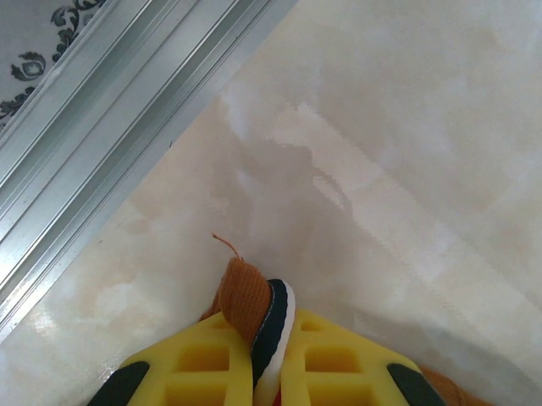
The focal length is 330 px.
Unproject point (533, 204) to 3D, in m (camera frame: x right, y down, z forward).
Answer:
(0.079, 0.000, 0.097)

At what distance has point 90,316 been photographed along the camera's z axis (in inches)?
3.89

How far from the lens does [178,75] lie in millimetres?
98

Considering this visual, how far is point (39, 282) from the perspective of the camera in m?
0.104

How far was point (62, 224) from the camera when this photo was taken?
10.2 cm

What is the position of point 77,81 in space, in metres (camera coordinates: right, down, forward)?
(-0.060, -0.040, 0.105)

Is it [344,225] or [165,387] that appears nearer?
[165,387]

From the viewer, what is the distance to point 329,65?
3.71 inches

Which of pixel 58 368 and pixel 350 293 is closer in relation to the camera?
pixel 58 368

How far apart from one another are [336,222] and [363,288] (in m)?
0.022

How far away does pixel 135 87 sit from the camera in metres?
0.099

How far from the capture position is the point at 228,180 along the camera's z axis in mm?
96

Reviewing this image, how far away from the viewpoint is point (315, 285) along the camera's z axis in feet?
0.324

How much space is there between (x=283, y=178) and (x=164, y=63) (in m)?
0.049

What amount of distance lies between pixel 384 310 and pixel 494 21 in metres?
0.089

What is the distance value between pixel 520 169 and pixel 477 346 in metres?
0.055

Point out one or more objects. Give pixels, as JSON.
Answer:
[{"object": "brown cloth", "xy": [241, 292]}]
